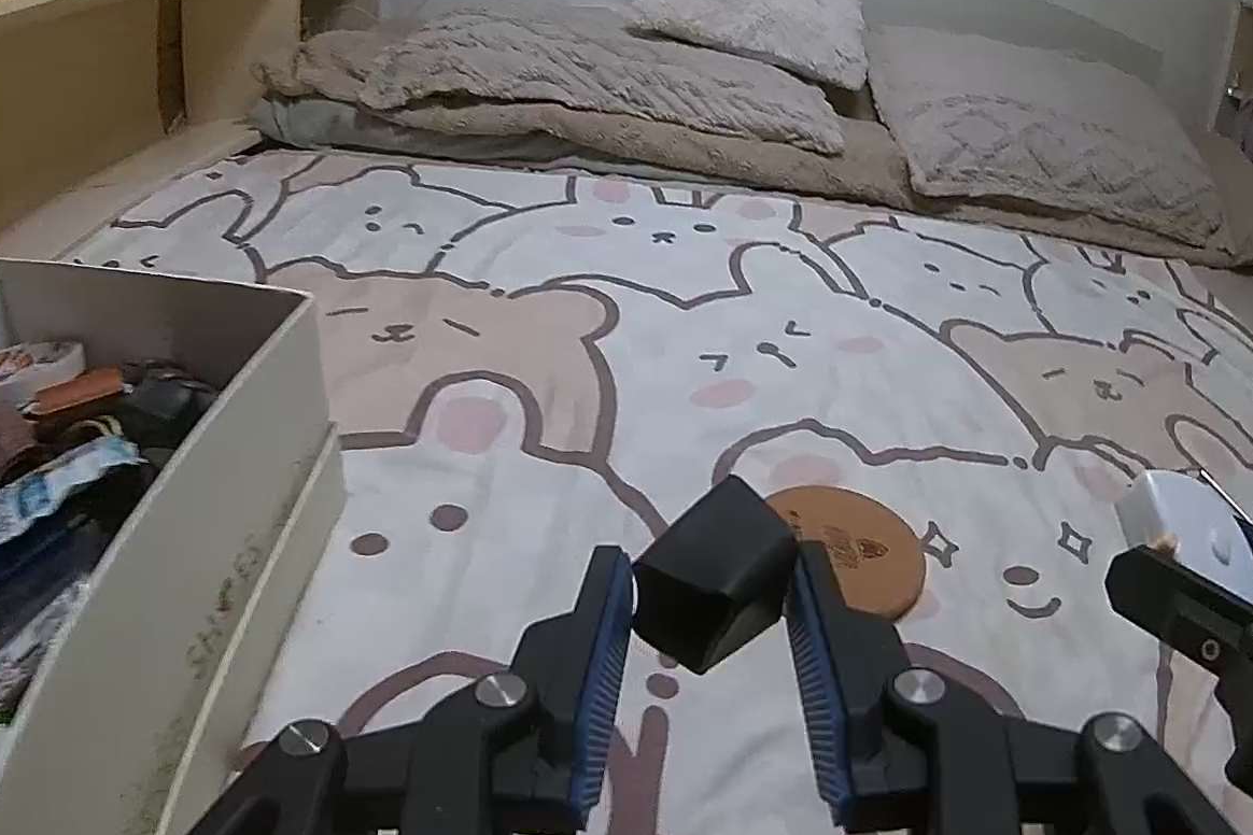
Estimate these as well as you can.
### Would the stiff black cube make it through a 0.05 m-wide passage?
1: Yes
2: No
1

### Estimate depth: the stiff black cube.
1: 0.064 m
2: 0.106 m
2

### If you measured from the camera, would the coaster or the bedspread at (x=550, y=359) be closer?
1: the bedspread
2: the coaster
2

